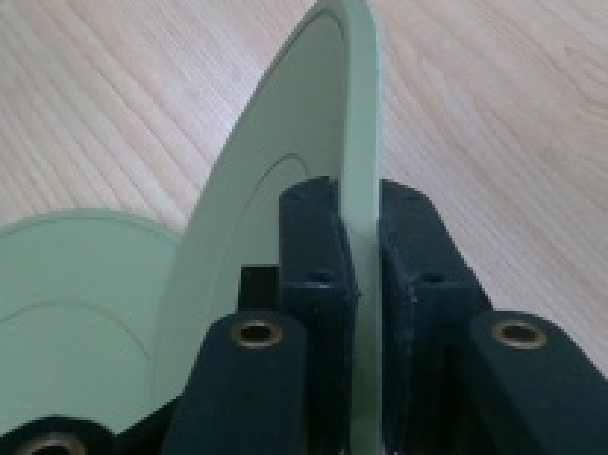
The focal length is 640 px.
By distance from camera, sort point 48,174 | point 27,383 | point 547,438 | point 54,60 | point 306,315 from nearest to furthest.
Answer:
point 547,438 → point 306,315 → point 27,383 → point 48,174 → point 54,60

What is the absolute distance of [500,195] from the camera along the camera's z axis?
0.248 m

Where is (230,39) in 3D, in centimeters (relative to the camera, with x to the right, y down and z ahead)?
(-3.4, -8.7, 29.0)

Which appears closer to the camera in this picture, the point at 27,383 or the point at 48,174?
the point at 27,383

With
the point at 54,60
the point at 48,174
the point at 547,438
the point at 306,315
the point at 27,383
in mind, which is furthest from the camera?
the point at 54,60

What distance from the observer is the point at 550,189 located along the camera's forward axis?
247 millimetres

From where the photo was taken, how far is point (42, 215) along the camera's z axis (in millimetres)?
255

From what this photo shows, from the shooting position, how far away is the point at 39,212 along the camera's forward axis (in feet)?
0.874

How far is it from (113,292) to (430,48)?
0.167 meters

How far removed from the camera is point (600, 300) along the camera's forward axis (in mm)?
229

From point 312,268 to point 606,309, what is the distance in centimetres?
18.3

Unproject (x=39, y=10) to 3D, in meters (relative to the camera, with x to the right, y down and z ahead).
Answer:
(-0.132, -0.109, 0.309)

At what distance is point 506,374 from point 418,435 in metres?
0.020

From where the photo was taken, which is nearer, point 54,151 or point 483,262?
point 483,262

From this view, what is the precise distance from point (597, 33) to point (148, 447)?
0.891 feet

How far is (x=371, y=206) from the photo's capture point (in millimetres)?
95

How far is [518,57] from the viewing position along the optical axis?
270 mm

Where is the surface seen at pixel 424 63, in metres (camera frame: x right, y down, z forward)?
(0.052, -0.072, 0.274)

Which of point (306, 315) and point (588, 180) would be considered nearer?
point (306, 315)

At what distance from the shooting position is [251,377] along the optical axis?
6.6 centimetres

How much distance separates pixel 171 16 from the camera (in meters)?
0.299

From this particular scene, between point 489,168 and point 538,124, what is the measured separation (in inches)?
1.14
